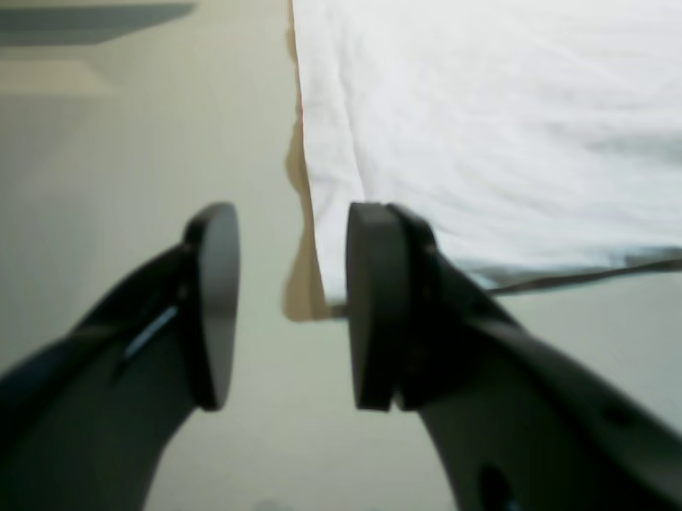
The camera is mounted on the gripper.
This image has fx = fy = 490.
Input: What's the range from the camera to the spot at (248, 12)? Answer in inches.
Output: approx. 14.6 inches
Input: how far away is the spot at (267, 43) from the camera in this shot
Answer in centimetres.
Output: approx. 34.0 centimetres
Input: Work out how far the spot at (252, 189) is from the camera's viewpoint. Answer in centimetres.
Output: approx. 25.3 centimetres
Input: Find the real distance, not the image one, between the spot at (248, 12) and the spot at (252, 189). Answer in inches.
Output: approx. 7.6 inches
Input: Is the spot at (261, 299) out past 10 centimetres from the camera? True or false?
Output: true
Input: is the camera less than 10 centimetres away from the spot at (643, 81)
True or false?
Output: false
